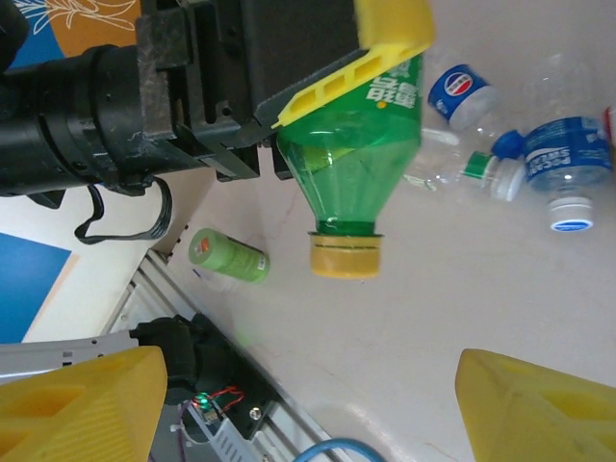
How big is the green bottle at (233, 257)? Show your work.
True span ≈ 11.4 cm
Edge pixels: (191, 243), (268, 269)
Span in pixels = sqrt((268 - 191)^2 + (269 - 243)^2) = 81 px
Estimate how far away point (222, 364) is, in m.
0.485
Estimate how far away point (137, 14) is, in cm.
56.1
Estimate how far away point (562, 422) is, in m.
0.060
